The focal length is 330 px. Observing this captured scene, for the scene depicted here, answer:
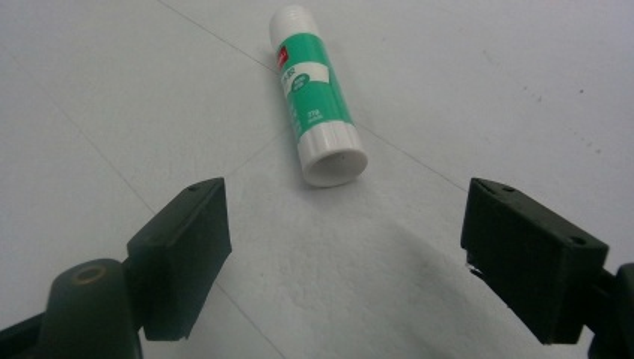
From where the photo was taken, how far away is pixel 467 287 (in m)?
0.117

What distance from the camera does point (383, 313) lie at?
0.374 ft

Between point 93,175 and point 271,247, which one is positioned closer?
point 271,247

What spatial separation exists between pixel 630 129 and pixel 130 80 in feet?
0.828

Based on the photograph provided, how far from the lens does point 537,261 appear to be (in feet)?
0.230

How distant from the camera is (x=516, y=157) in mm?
144

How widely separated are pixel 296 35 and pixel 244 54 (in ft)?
0.156

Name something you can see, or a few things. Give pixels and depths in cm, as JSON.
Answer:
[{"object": "glue stick", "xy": [314, 97], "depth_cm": 13.2}]

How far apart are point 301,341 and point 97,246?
91 millimetres

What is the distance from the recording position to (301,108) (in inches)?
5.25

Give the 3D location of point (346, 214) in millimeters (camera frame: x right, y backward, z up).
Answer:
(12, -133, -15)

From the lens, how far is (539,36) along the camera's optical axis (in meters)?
0.185

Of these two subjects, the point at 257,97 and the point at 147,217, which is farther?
the point at 257,97

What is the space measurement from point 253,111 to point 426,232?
0.101 meters

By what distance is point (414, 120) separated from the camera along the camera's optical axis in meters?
0.157

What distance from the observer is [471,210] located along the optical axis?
0.091 m

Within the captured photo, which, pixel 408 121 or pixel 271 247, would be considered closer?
pixel 271 247

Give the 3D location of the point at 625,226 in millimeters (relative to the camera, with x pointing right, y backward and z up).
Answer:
(121, -126, -19)
